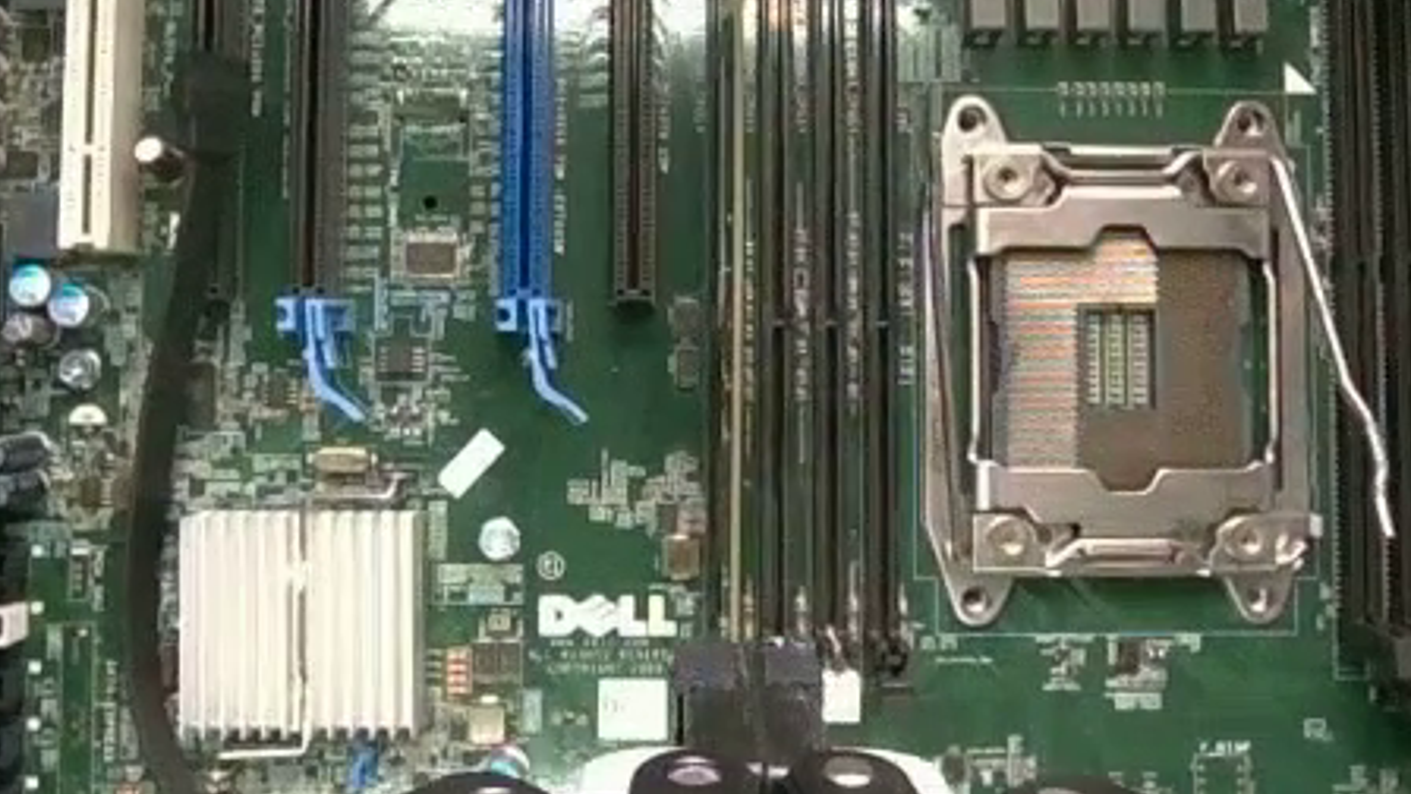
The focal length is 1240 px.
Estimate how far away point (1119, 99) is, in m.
0.249
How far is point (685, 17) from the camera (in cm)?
24.8
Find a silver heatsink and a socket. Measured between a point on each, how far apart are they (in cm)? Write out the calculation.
Silver heatsink: at (303, 622), depth: about 23.5 cm
Socket: at (1113, 351), depth: about 24.4 cm
Offset in the image plane: about 16.5 cm
Depth offset = 24.4 - 23.5 = 0.9 cm
Total distance = sqrt(offset in the image plane^2 + depth offset^2) = sqrt(16.5^2 + 0.9^2) = 16.5 cm
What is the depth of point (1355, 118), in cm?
24.6
